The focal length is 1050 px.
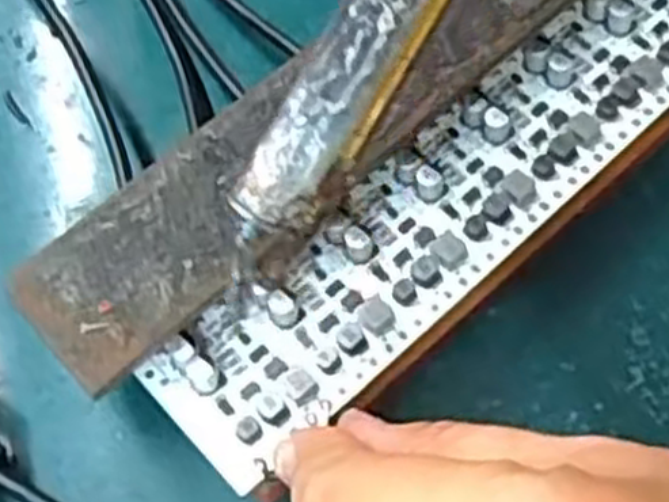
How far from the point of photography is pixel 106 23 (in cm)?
30.2

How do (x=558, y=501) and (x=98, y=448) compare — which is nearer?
(x=558, y=501)

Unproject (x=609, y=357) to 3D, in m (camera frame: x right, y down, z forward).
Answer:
(0.067, 0.026, 0.263)

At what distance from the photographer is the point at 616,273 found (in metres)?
0.272

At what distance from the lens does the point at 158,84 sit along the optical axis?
29.4 centimetres

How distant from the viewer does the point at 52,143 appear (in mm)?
288

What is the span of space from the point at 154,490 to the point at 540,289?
107 millimetres

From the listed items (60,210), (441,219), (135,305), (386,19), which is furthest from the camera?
(60,210)

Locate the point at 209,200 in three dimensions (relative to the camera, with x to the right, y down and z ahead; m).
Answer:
(-0.028, -0.011, 0.232)

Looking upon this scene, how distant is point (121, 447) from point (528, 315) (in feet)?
0.347

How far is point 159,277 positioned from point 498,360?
8.9 cm

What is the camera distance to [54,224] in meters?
0.277

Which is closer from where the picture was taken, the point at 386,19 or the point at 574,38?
the point at 386,19

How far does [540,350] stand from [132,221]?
10.7 cm

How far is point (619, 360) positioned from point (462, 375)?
0.039 m

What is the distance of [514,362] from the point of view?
26.4 centimetres

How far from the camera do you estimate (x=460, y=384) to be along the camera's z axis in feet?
0.858

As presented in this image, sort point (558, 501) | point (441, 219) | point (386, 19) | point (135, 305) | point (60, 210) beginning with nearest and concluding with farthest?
point (558, 501)
point (386, 19)
point (135, 305)
point (441, 219)
point (60, 210)

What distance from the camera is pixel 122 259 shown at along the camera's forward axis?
0.740 ft

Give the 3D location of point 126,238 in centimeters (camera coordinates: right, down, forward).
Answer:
(-4.5, -0.3, 22.7)

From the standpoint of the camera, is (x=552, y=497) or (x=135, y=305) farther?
(x=135, y=305)

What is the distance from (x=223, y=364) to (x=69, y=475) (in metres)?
0.049

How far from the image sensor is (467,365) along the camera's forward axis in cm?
26.3
